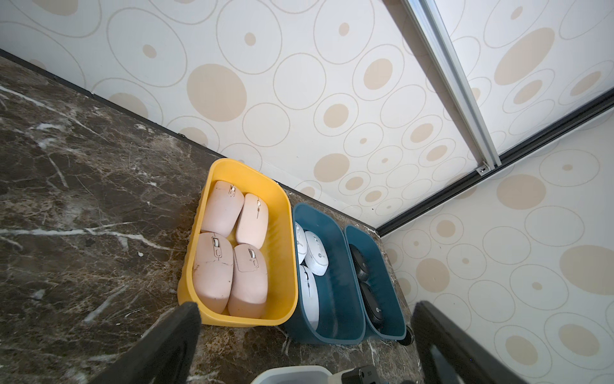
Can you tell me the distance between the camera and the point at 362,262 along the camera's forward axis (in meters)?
0.586

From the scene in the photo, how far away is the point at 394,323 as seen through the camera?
505mm

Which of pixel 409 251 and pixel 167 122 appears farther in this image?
pixel 409 251

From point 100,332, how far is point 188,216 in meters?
0.160

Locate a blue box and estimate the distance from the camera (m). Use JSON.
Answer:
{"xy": [342, 293], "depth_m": 0.451}

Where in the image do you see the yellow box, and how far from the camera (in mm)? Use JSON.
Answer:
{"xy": [279, 206], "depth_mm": 440}

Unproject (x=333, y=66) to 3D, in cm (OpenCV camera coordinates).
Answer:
(5.6, -22.4, 40.8)

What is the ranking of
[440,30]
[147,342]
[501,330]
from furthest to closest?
[501,330]
[440,30]
[147,342]

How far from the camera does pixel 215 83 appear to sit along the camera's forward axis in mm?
391

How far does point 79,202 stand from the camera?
25.4cm

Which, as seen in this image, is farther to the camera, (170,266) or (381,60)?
(381,60)

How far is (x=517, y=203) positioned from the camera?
636 millimetres

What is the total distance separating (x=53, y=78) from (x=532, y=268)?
1.076 metres

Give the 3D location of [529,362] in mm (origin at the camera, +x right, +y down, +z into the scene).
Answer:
(562, 398, 532)

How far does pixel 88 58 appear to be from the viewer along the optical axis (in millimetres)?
328

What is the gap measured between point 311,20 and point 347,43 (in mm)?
74

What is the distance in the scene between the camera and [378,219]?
0.866 m

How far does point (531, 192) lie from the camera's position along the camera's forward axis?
2.035 feet

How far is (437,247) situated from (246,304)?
71.5 centimetres
